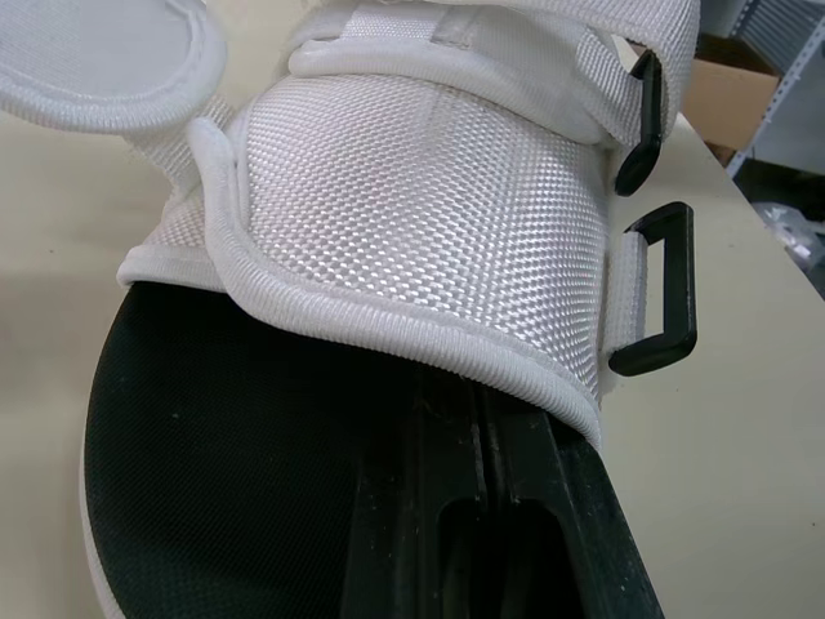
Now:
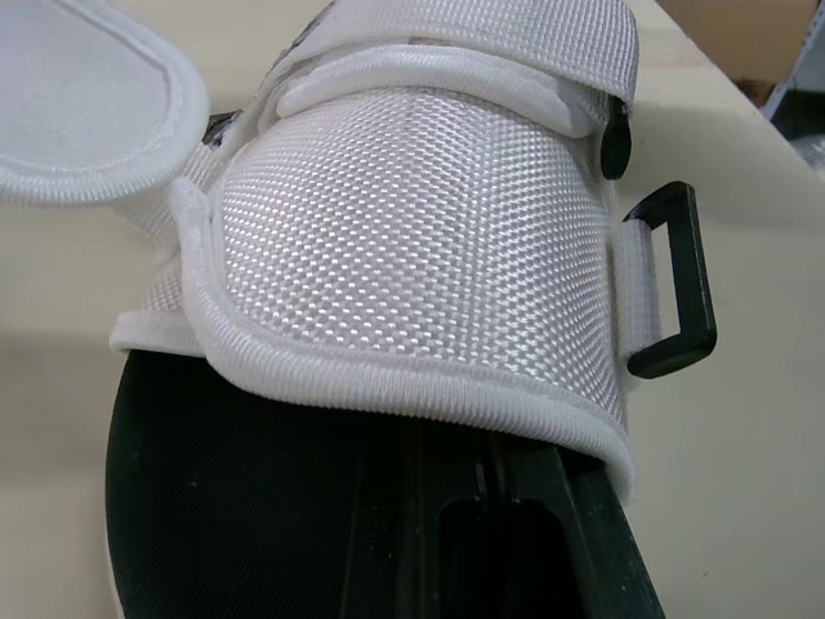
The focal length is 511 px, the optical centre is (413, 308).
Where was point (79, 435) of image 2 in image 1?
[72, 360]
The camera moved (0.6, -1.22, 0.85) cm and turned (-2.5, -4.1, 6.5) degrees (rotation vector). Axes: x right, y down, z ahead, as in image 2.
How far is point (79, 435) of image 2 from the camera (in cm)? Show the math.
Match in image 1: (72, 360)
Lens distortion: small
Without the rotation = (72, 360) rotated by (2.5, 4.1, -6.5) degrees = (130, 370)
Parallax in y = 370 - 435 = -65 px
Pixels from centre = 370 - 308 = 62 px
Depth = (focal length × move down - pixels from centre × move ahead) / parallax = (511 × (-1.22) - 62 × 0.85) / (-65) = (-623.42 - 52.7) / (-65) = -676.12 / (-65) = 10.4 cm
